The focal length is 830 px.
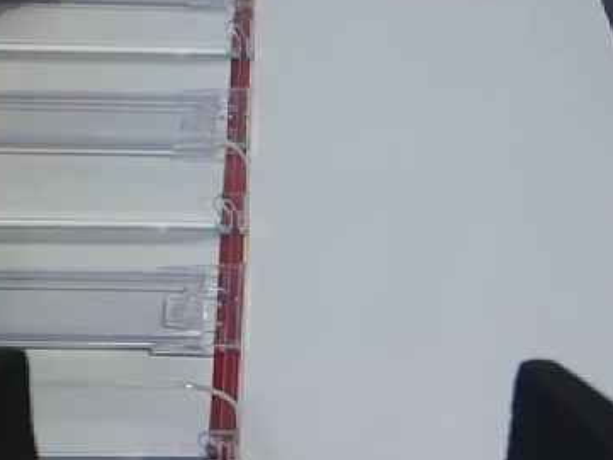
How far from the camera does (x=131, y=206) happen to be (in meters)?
0.369

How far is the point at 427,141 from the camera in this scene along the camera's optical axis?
40.1cm

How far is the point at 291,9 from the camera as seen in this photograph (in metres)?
0.458

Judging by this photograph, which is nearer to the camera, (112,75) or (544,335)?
(544,335)

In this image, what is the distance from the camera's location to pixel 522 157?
39.8cm

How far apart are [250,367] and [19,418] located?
21.2 centimetres

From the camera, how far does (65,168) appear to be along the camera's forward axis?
14.97 inches

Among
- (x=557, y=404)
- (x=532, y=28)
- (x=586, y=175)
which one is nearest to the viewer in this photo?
(x=557, y=404)

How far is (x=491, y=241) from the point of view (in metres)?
0.365

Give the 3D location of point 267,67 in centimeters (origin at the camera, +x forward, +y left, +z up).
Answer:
(42.9, 2.0, 8.5)

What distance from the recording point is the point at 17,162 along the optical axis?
0.381m

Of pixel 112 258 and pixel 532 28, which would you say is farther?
pixel 532 28

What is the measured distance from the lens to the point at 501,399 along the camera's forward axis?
1.048ft

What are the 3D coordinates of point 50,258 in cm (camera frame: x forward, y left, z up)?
(34.9, 10.9, -1.2)

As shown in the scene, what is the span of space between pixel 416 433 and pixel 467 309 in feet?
0.198

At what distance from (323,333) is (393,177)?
9.1 centimetres

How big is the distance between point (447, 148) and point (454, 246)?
5.8 cm
